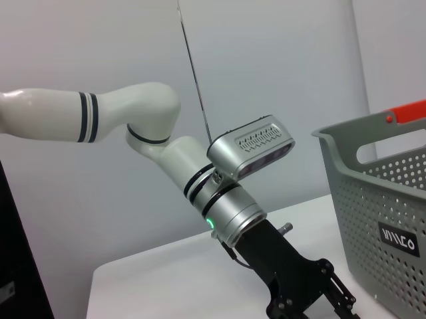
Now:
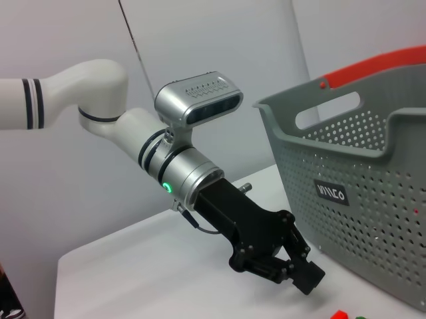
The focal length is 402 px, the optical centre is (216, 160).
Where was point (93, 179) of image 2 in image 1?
[136, 192]
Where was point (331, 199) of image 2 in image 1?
[397, 247]
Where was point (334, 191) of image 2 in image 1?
[402, 238]
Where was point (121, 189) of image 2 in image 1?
[162, 205]
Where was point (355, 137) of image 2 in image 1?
[420, 178]
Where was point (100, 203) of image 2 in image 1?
[140, 217]
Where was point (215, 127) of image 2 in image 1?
hidden
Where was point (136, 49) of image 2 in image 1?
[193, 67]
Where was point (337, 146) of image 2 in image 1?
[413, 189]
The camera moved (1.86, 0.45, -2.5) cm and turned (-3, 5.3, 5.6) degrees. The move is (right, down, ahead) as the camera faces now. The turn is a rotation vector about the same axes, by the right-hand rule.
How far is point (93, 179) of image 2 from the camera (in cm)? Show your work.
In image 1: (136, 192)
Lens distortion: small
Corrected for the turn = (136, 192) rotated by (3, -5.3, -5.6) degrees = (99, 181)
Shift in x = 99 - 93 = 6 px, too small to triangulate
Estimated depth ~ 82.4 cm
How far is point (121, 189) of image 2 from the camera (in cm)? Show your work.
In image 1: (162, 205)
Lens distortion: small
Corrected for the turn = (162, 205) rotated by (3, -5.3, -5.6) degrees = (128, 191)
Shift in x = 128 - 121 = 7 px, too small to triangulate
Estimated depth ~ 84.6 cm
